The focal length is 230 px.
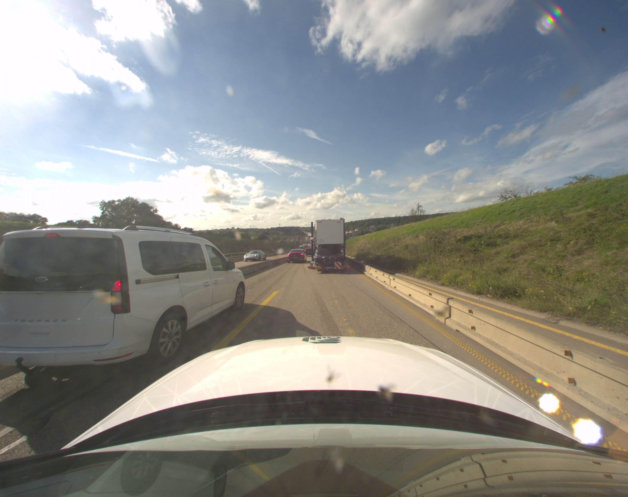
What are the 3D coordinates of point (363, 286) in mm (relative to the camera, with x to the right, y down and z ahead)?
(1771, 1524, 9228)

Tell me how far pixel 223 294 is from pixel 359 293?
4.47 metres

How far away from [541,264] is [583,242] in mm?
2030

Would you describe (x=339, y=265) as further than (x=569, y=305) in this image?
Yes

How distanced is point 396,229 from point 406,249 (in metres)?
34.8

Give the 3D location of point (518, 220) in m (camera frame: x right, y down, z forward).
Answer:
(15.10, -2.01, 17.75)

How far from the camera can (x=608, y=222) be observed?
9.21 meters

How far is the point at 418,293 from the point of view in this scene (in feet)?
19.9

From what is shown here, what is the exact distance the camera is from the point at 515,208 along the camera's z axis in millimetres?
20159

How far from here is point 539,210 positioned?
17.2m

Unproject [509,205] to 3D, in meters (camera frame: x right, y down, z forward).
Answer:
(18.35, -3.98, 22.59)

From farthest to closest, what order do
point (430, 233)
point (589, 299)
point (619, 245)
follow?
point (430, 233) > point (619, 245) > point (589, 299)

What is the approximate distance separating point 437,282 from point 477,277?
1460 mm

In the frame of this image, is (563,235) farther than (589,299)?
Yes

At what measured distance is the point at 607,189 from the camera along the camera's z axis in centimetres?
1392

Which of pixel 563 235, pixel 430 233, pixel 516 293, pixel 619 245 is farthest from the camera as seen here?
pixel 430 233

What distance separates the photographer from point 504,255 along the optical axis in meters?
11.6

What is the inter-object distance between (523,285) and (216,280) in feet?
25.2

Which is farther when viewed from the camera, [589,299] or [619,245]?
[619,245]

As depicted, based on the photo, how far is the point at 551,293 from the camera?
5.42 meters

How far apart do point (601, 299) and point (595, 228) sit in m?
7.42

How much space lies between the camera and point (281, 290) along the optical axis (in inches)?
338

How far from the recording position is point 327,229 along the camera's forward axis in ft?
48.0
